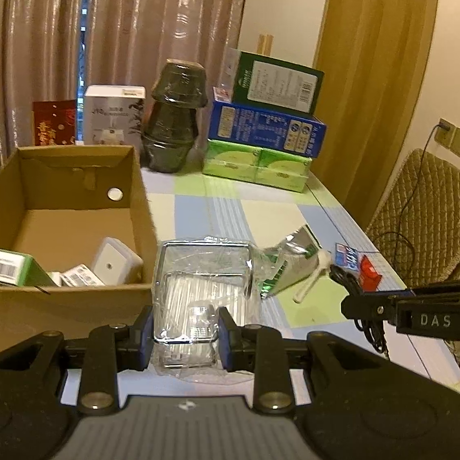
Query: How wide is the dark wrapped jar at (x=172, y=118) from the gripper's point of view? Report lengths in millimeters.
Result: 111 mm.
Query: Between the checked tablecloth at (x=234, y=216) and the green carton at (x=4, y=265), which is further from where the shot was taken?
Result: The checked tablecloth.
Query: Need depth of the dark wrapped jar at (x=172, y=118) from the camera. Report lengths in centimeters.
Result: 64.5 cm.
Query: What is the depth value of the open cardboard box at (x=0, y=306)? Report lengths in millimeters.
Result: 226 mm.
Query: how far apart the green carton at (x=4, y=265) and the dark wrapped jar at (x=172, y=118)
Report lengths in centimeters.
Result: 52.4 cm.
